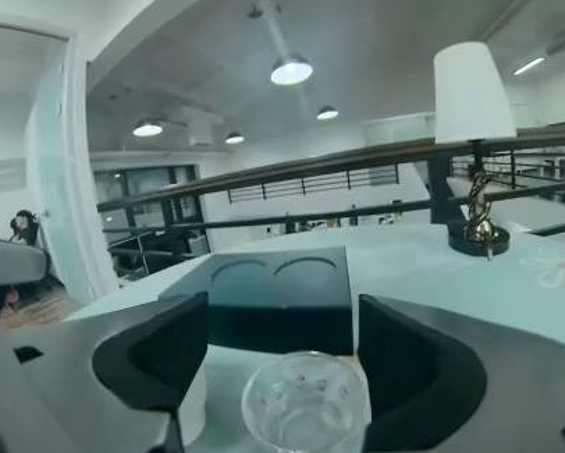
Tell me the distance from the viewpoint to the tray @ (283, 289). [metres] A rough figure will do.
0.24 m
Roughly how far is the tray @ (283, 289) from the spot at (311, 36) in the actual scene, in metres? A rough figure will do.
4.11 m
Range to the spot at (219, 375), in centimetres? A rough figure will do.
21 cm
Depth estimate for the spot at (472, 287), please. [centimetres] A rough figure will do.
24 cm
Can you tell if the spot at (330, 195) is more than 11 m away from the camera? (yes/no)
No
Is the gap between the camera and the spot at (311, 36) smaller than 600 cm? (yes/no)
Yes
